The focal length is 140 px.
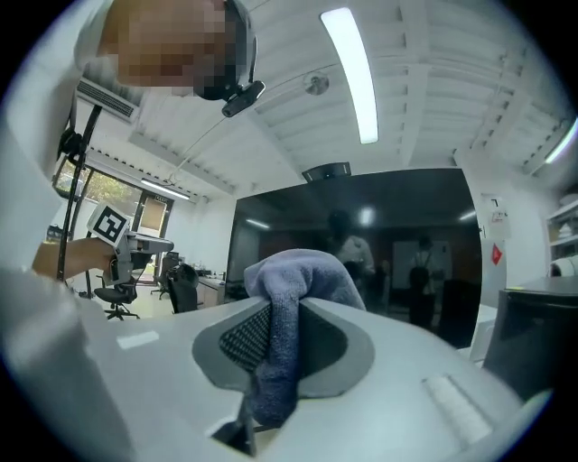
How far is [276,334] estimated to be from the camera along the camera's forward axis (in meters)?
0.082

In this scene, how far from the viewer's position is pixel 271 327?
8.5 cm

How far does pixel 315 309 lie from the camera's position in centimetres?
7.9

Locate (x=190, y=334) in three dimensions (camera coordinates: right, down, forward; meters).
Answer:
(-0.043, 0.045, 0.042)

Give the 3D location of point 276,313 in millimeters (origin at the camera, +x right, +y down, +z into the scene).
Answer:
(-9, 59, 87)

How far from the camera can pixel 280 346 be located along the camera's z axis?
79 millimetres

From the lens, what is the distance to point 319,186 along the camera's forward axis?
60.8 cm

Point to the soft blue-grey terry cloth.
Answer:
[293, 281]

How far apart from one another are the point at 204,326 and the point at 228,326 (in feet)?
0.037

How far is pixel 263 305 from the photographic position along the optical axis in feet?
0.277

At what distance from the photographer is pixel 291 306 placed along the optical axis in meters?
0.089

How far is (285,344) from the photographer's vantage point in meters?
0.080
